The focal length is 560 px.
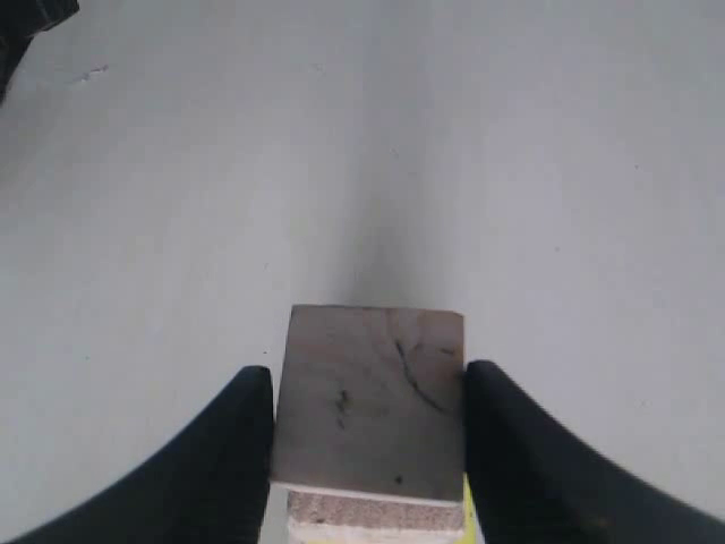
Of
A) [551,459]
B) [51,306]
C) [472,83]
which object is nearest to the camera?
[551,459]

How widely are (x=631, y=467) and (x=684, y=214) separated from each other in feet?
0.717

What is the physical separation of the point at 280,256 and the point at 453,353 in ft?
1.014

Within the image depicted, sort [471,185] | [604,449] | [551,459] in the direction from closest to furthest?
[551,459], [604,449], [471,185]

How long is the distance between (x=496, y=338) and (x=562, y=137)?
0.210 meters

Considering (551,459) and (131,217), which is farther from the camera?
(131,217)

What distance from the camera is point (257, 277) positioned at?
40.9 centimetres

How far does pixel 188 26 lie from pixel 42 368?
351mm

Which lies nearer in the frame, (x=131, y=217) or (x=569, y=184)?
(x=131, y=217)

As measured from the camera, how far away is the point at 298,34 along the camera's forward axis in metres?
0.553

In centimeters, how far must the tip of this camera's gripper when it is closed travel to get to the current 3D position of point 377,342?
1.4

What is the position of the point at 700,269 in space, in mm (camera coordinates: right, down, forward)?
(261, 14, 433)

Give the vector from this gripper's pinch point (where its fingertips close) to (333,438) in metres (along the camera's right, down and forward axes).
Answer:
(-0.007, 0.005, -0.004)

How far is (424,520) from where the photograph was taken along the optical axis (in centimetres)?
14.6

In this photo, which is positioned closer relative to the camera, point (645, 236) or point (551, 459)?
point (551, 459)

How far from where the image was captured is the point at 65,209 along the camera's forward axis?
432mm

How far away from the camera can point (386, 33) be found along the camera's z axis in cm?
56.1

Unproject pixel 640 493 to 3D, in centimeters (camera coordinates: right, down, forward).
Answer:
(3.5, 3.1, 7.1)

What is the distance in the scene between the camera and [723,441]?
0.366 metres

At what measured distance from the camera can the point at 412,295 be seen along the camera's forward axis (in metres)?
0.408

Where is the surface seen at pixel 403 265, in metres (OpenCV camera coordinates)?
(0.032, 0.011, 0.420)

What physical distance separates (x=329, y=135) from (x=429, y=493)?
40.7 centimetres

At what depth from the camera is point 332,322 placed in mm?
127

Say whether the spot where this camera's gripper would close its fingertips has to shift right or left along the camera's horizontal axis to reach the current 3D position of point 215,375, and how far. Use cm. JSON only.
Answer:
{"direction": "left", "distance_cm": 9.7}

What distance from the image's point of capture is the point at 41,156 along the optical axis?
45.7 cm

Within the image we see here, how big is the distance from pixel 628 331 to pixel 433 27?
1.146 feet

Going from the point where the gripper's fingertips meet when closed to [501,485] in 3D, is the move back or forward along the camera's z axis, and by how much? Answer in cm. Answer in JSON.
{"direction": "back", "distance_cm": 2.9}
